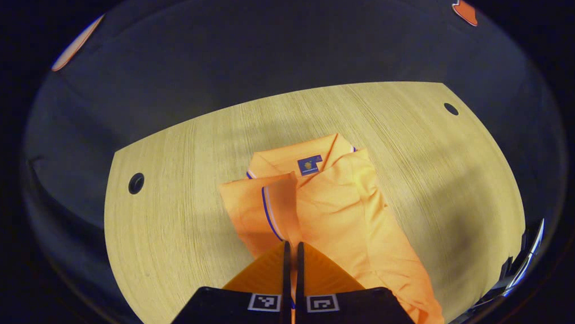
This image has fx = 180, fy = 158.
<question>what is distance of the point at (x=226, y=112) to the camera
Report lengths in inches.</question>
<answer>Around 15.2 inches.</answer>
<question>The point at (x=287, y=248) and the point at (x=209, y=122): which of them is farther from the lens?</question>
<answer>It's the point at (x=209, y=122).</answer>
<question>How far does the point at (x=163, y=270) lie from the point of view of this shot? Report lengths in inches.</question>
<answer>The camera is 8.3 inches from the point at (x=163, y=270).</answer>
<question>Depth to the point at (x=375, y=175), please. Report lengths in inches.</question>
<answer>About 10.5 inches.</answer>
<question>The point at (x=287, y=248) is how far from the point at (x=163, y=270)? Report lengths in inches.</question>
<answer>Estimated: 11.0 inches.</answer>
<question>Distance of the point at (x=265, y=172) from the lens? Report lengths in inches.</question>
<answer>I'd estimate 11.3 inches.</answer>
